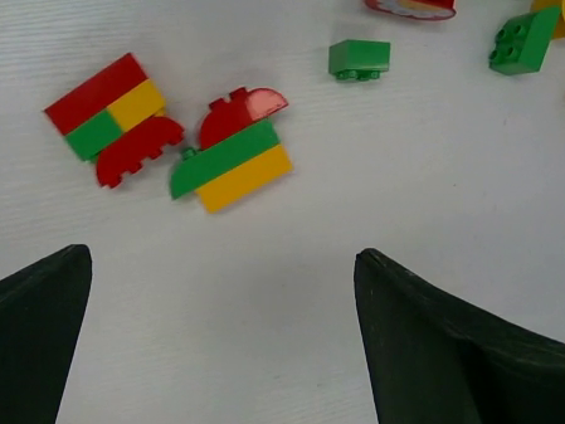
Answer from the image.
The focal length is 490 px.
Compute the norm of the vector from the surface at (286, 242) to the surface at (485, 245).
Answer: approx. 0.167 m
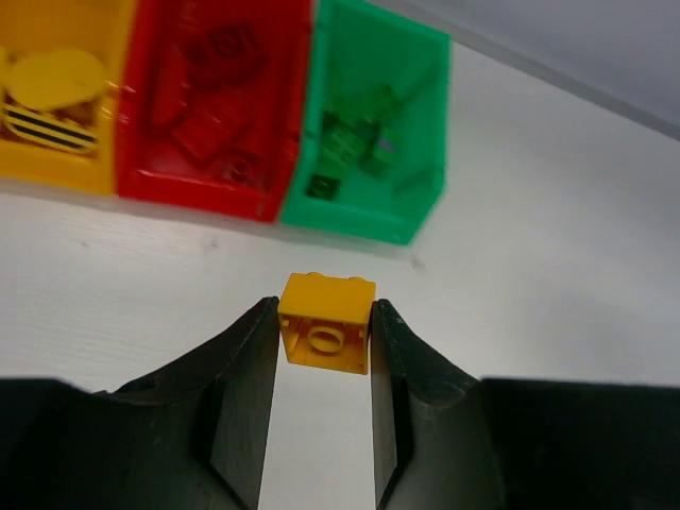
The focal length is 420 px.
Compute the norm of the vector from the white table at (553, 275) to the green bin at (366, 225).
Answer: approx. 0.257 m
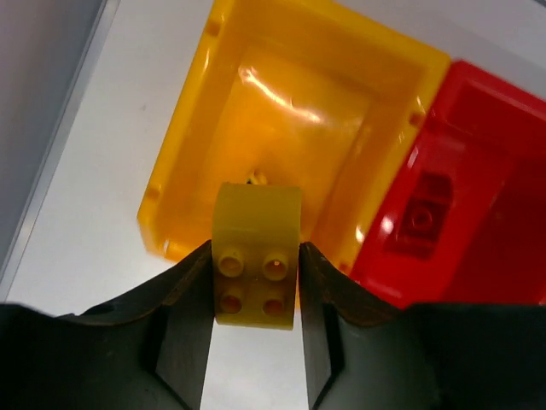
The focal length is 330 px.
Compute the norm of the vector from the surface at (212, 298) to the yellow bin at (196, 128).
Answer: approx. 0.104 m
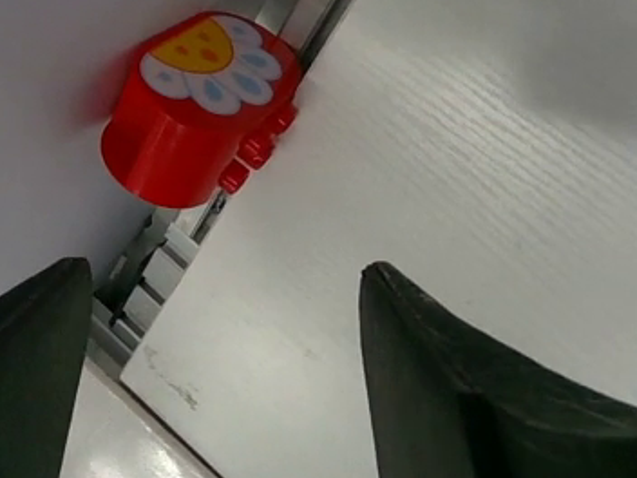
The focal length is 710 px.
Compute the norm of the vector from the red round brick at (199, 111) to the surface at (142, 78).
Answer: approx. 0.017 m
